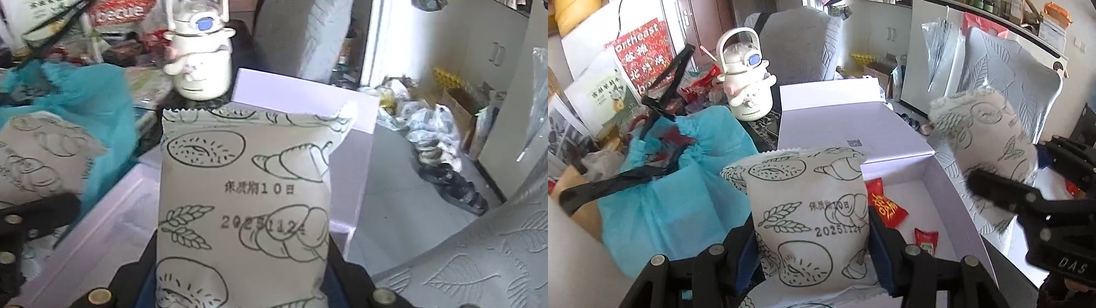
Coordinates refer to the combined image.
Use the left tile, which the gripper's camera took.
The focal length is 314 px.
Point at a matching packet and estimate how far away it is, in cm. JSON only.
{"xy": [243, 223], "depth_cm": 8.8}
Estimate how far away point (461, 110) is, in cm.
144.8
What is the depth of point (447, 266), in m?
0.52
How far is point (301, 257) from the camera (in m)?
0.09
